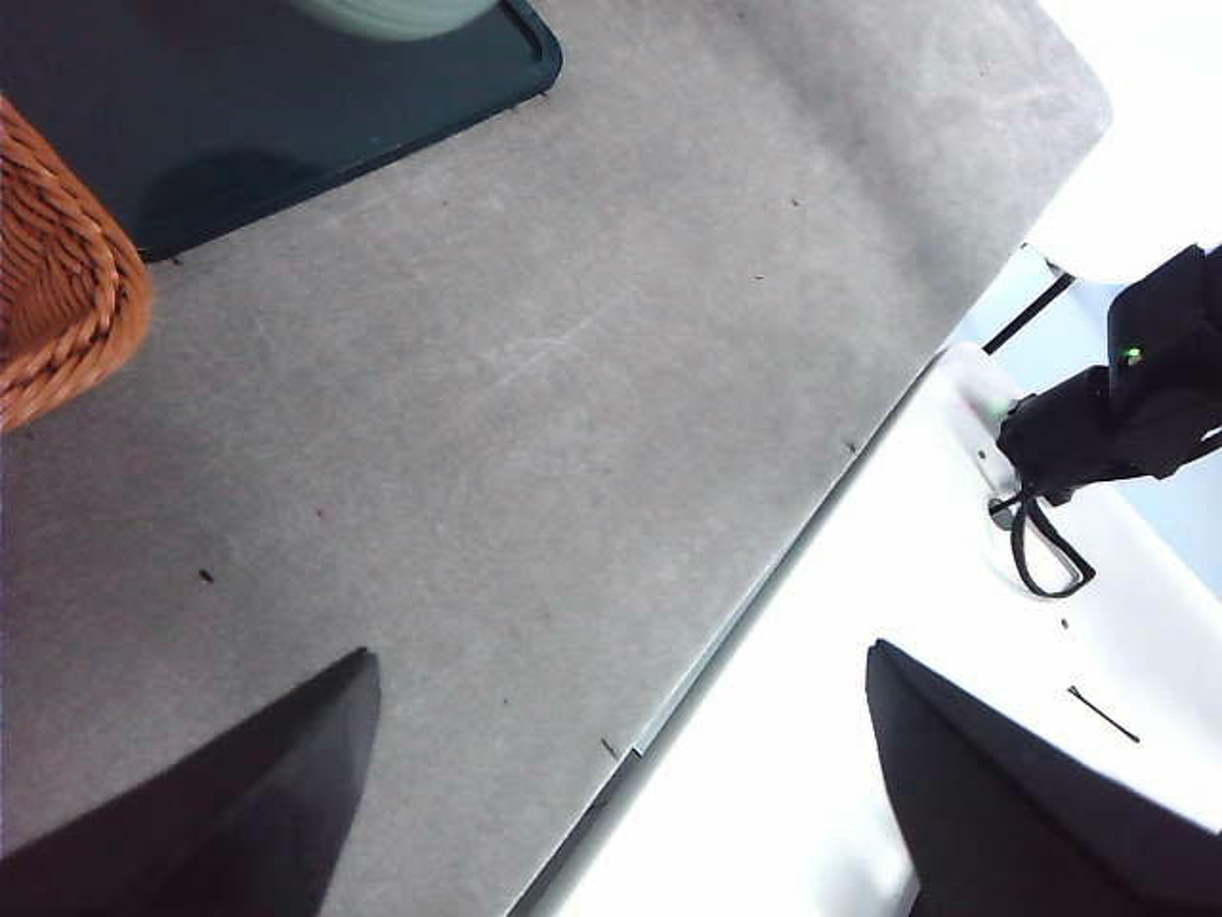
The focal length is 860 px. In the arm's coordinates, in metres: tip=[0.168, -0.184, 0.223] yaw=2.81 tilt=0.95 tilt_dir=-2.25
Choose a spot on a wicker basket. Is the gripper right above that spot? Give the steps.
Wicker basket: at (73, 281)
Going straight down, the gripper lands at: (362, 833)
Offset right in the picture ~ -0.117 m
Offset up in the picture ~ 0.140 m
Picture right, in the arm's axes = (cos(yaw), sin(yaw)) = (cos(2.81), sin(2.81)) = (-0.946, 0.326)
Picture up, in the arm's axes = (-sin(yaw), cos(yaw)) = (-0.326, -0.946)
Move = offset right * picture right + offset up * picture up = -0.117 * (-0.946, 0.326) + 0.140 * (-0.326, -0.946) = (0.065, -0.171) m
New position = tip + move = (0.168, -0.184) + (0.065, -0.171) = (0.233, -0.355) m
Length of the move = sqrt(0.065**2 + (-0.171)**2) = 0.183 m
Lined up (within 0.02 m)? 0.183 >= 0.02, so no
